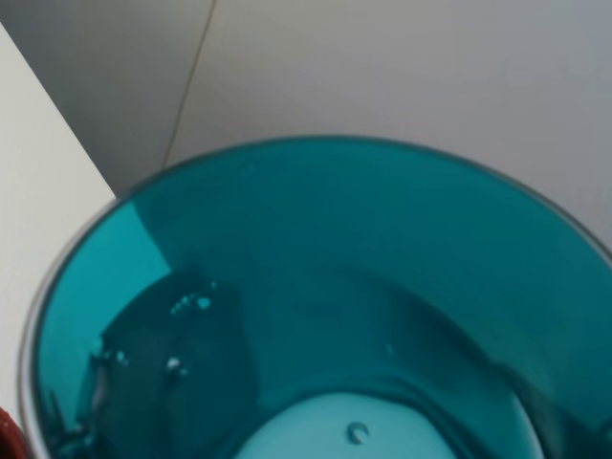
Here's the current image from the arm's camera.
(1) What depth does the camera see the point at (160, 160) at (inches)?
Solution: 20.1 in
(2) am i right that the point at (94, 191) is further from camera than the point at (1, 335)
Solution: Yes
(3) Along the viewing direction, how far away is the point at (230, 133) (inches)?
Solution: 18.2 in
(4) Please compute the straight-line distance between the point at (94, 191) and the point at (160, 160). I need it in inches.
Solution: 7.5 in
